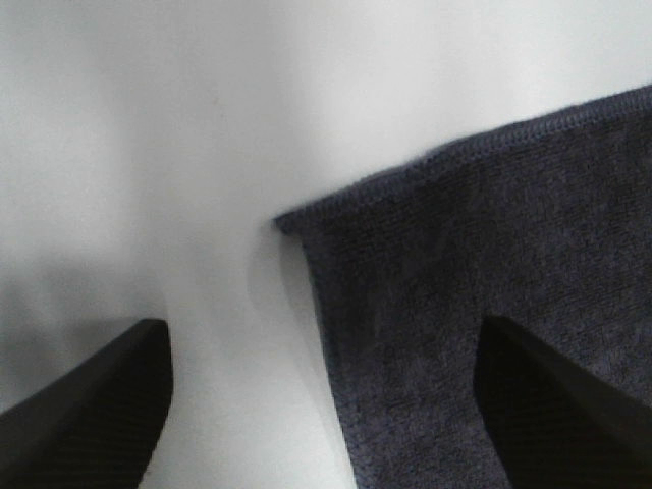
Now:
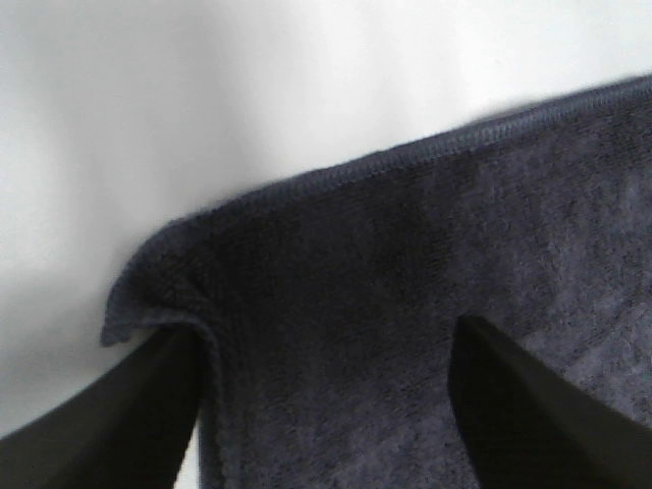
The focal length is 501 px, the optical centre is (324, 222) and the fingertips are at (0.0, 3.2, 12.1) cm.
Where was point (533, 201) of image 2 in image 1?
out of view
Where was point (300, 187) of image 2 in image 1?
[502, 138]
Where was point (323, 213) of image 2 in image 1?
[522, 163]
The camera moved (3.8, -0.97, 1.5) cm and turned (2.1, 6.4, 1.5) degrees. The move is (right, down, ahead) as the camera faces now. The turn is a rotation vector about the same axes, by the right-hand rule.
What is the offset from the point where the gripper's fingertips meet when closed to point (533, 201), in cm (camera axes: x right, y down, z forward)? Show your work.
Same point in image 1: out of view, so can't triangulate
Depth by eye ≈ 15.2 cm
Right of the camera = (x - centre x) · depth / focal length = (533 - 324) · 15.2 / 501 = 6.3 cm
Down from the camera = (y - centre y) · depth / focal length = (201 - 222) · 15.2 / 501 = -0.6 cm
Offset = (right, down, depth) - fingertips = (6.3, -0.6, 15.2) - (0.0, 3.2, 12.1) = (6.3, -3.8, 3.1) cm
Is that point where the fingertips would close? no
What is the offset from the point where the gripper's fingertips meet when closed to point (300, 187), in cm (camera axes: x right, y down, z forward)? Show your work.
Same point in image 1: (502, 138)
Lens distortion: small
Corrected for the turn = (502, 138) rotated by (-2.1, -6.4, -1.5) degrees = (438, 155)
Disparity in x = 438 - 300 = 138 px
Pixels from centre = 438 - 324 = 114 px
Depth = (focal length · move right - pixels from centre · move ahead) / disparity = (501 · 3.8 - 114 · 1.5) / 138 = (1903.8 - 171) / 138 = 1732.8 / 138 = 12.6 cm
Right of the camera = (x - centre x) · depth / focal length = (300 - 324) · 12.6 / 501 = -0.6 cm
Down from the camera = (y - centre y) · depth / focal length = (187 - 222) · 12.6 / 501 = -0.9 cm
Offset = (right, down, depth) - fingertips = (-0.6, -0.9, 12.6) - (0.0, 3.2, 12.1) = (-0.6, -4.1, 0.5) cm
Is that point where the fingertips would close? no
